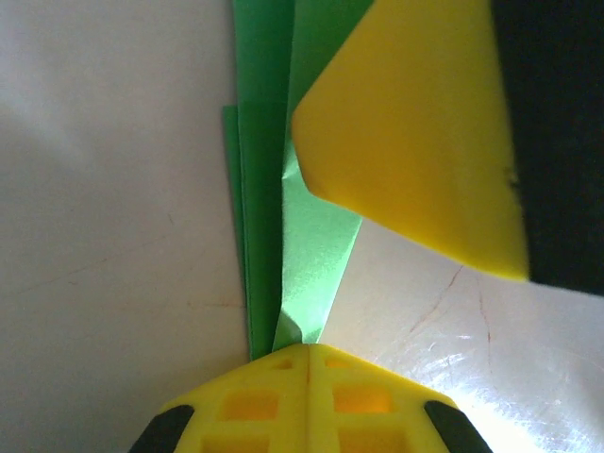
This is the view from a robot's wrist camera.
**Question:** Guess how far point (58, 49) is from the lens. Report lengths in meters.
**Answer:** 0.062 meters

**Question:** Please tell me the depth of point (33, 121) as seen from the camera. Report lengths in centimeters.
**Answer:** 6.1 centimeters

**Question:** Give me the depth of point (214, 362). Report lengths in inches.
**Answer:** 3.2 inches

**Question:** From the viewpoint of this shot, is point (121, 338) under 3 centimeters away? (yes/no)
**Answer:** No

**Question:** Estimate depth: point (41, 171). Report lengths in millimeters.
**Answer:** 62 millimeters

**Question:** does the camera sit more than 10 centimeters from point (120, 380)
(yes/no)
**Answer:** No

